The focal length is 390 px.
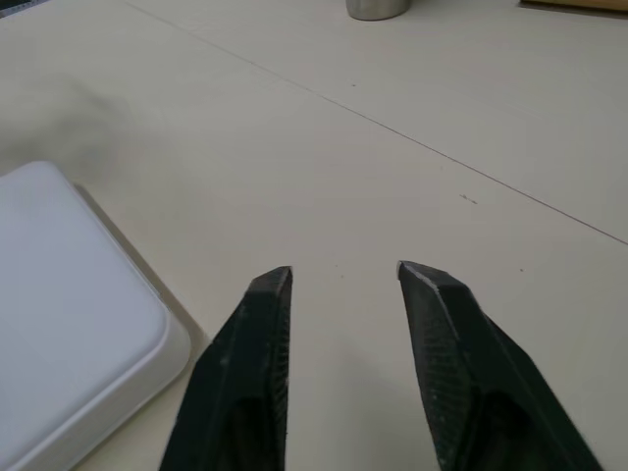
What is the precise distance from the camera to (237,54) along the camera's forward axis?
389 mm

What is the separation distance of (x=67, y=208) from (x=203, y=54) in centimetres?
24.0

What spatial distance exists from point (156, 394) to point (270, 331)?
12.8 cm

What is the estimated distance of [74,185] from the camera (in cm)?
27.8

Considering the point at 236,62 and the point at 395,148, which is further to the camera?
the point at 236,62

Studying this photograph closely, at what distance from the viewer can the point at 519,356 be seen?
63 millimetres

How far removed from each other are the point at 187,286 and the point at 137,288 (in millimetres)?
24

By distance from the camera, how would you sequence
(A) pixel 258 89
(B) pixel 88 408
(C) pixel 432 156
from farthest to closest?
(A) pixel 258 89, (C) pixel 432 156, (B) pixel 88 408

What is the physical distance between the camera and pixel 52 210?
23.9 cm

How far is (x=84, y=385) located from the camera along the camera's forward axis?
16.0 centimetres

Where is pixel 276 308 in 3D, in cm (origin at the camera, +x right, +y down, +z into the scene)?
(-0.6, 1.4, 7.3)

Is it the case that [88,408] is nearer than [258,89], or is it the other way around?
[88,408]

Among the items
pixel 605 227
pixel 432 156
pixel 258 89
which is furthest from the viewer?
pixel 258 89

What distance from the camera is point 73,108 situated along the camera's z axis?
14.47 inches

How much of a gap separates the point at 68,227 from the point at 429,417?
228mm

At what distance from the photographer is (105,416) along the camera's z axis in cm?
15.9

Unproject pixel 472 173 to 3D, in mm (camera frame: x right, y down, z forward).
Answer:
(100, -38, 235)

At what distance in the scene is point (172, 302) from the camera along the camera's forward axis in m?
0.20

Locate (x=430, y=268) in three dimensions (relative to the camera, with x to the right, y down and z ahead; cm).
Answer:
(2.9, 0.8, 9.1)

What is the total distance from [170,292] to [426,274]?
0.15m

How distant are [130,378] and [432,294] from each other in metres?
0.14

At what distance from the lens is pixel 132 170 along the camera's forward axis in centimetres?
28.3

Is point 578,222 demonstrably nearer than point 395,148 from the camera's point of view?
Yes
